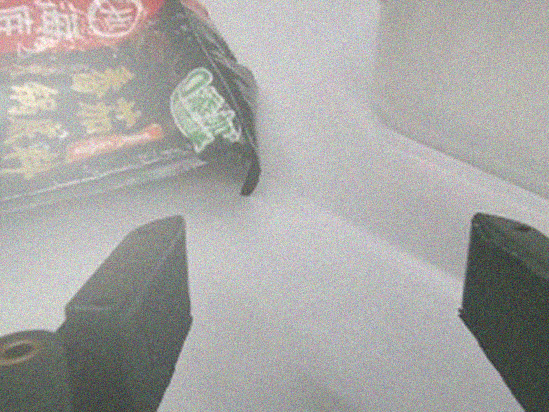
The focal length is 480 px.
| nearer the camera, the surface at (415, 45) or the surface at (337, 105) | The surface at (415, 45) |
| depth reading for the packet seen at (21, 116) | 17.1cm |
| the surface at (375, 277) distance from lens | 15.9cm |
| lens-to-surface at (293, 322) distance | 14.8cm |
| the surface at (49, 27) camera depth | 20.9cm |
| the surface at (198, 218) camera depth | 17.5cm |
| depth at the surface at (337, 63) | 24.2cm |
